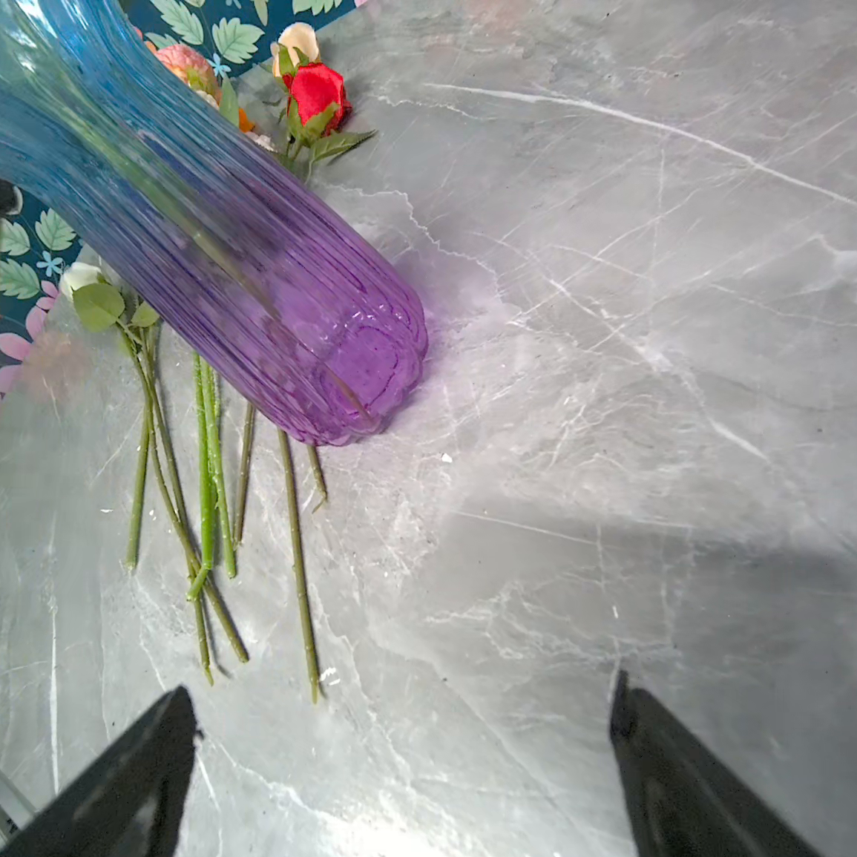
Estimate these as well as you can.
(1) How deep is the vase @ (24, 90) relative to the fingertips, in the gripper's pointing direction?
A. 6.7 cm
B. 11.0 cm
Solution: B
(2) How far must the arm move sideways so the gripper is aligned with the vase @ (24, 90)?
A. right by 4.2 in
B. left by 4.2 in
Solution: B
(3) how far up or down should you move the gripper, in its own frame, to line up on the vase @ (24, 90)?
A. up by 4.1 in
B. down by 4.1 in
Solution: A
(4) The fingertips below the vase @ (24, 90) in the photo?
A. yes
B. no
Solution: A
